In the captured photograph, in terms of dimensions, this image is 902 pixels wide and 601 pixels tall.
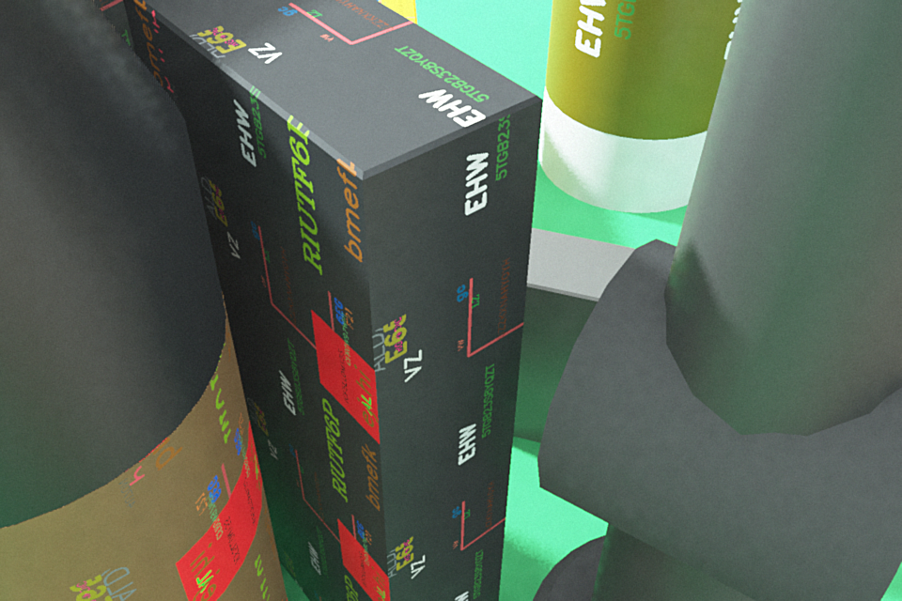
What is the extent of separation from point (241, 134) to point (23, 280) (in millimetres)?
62

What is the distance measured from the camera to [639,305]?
0.552ft

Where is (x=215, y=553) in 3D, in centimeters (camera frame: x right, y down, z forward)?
(-4.3, 4.6, 17.1)

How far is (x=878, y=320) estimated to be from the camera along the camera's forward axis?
0.138 metres

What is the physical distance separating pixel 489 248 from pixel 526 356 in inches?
5.59

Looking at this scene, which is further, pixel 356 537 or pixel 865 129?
pixel 356 537

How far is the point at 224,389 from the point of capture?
0.525 feet

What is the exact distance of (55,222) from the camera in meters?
0.114

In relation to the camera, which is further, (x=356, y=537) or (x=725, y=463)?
(x=356, y=537)

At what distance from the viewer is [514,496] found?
1.040 ft

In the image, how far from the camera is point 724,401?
0.155m

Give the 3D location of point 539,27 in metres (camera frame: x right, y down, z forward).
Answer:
(0.054, -0.167, 0.570)

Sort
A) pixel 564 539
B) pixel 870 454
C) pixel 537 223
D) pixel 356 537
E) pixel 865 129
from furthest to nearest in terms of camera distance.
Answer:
1. pixel 537 223
2. pixel 564 539
3. pixel 356 537
4. pixel 870 454
5. pixel 865 129

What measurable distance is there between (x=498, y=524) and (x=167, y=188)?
139 millimetres

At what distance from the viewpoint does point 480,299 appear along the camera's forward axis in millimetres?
175

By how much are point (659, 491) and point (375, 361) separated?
55 mm

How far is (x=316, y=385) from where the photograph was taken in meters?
0.194

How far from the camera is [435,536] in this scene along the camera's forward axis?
217 millimetres

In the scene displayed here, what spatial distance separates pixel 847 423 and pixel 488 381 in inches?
2.78

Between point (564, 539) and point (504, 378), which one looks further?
point (564, 539)

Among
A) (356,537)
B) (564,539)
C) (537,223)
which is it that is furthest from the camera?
(537,223)

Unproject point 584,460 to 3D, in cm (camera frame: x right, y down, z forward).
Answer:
(2.5, 2.9, 17.1)
